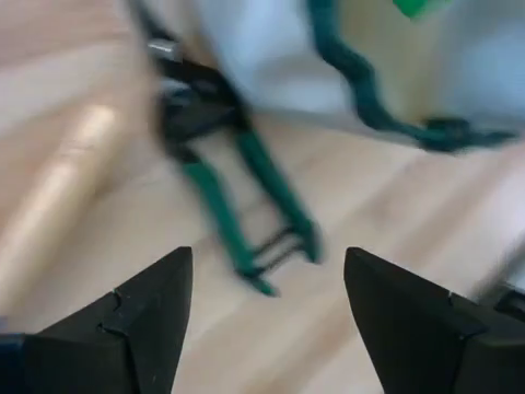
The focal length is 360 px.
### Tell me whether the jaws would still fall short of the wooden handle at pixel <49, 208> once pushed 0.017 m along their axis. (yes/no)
yes

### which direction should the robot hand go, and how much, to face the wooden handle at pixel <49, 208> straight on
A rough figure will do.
0.09 m to the left; 0.00 m up

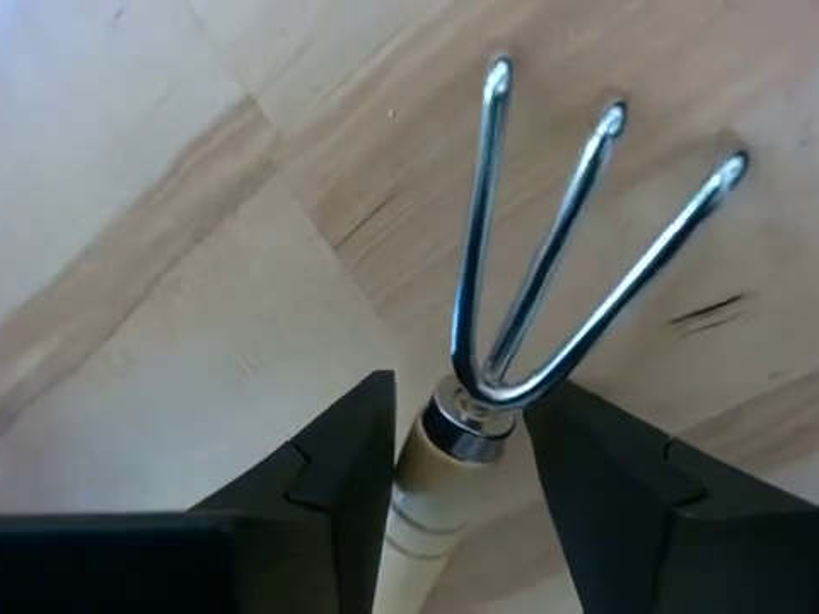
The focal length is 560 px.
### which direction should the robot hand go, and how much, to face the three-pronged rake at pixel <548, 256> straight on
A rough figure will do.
0.01 m to the right; 0.03 m up

